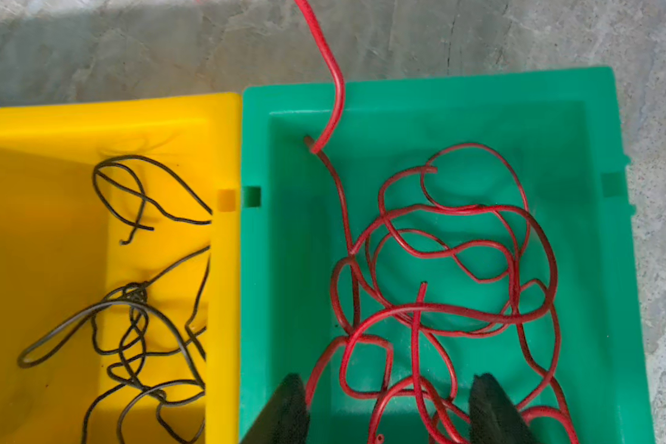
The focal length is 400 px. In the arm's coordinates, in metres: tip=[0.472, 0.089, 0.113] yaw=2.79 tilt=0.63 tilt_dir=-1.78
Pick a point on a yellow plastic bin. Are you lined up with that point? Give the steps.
Yellow plastic bin: at (20, 254)
Going straight down, the gripper lands at: (402, 313)
Error right in the image ~ -0.164 m
Error up in the image ~ 0.028 m
Image right, in the arm's axes = (cos(yaw), sin(yaw)) = (cos(2.79), sin(2.79)) = (-0.939, 0.344)
Image up, in the arm's axes = (-sin(yaw), cos(yaw)) = (-0.344, -0.939)
Move = error right * image right + error up * image up = -0.164 * (-0.939, 0.344) + 0.028 * (-0.344, -0.939) = (0.144, -0.083) m
Target = tip + move = (0.472, 0.089) + (0.144, -0.083) = (0.616, 0.006) m
Distance to move = sqrt(0.144**2 + (-0.083)**2) = 0.166 m
Lined up (within 0.02 m)? 0.166 >= 0.02, so no
